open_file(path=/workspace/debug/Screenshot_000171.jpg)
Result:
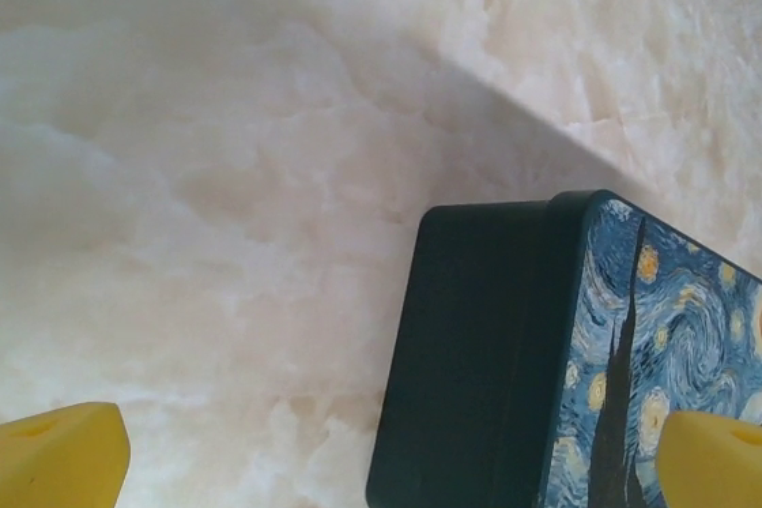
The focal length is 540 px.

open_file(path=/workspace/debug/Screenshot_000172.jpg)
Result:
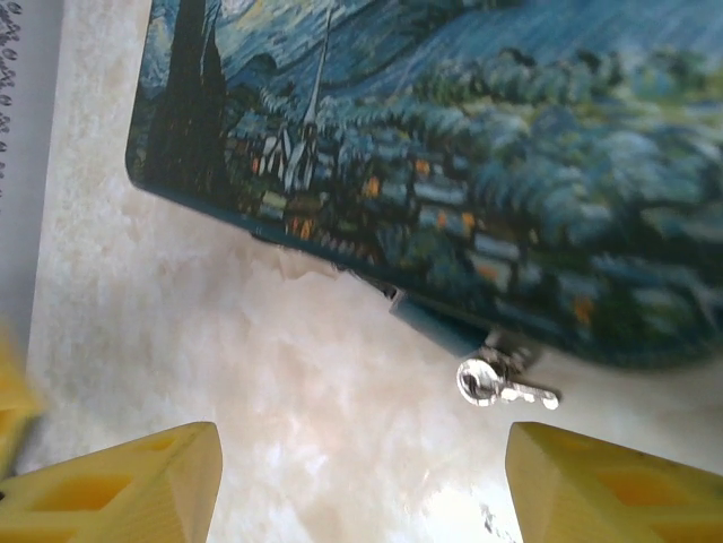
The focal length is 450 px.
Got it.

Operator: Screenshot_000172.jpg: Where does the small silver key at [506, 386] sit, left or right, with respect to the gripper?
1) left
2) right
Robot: 2
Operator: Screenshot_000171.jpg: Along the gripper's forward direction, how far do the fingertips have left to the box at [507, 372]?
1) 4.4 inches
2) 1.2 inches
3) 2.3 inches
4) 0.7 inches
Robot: 3
